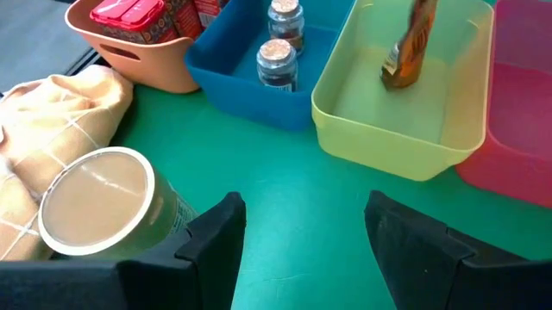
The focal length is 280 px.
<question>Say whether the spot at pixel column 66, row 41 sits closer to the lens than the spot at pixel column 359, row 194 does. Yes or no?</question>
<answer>No</answer>
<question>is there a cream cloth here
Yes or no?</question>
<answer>Yes</answer>
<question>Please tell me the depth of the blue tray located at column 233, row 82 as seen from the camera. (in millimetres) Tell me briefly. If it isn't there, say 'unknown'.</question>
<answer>250 millimeters from the camera.</answer>
